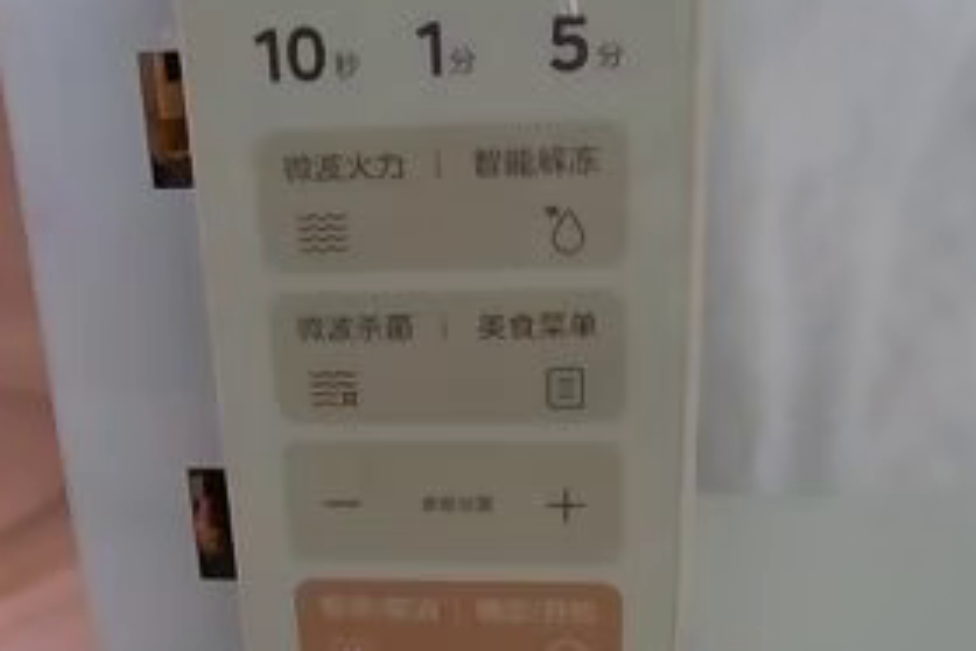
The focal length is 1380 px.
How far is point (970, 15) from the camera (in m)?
0.490
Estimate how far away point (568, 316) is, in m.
0.221
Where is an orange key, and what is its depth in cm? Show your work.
Position in the image: (460, 638)
Opposite edges: (298, 634), (620, 639)
Size in pixels = sqrt((620 - 298)^2 + (639 - 634)^2) = 322 px
Real size: about 5.8 cm
Distance = focal length * real size / size in pixels = 1380 * 5.8 / 322 = 24.9 cm
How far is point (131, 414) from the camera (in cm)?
24.0
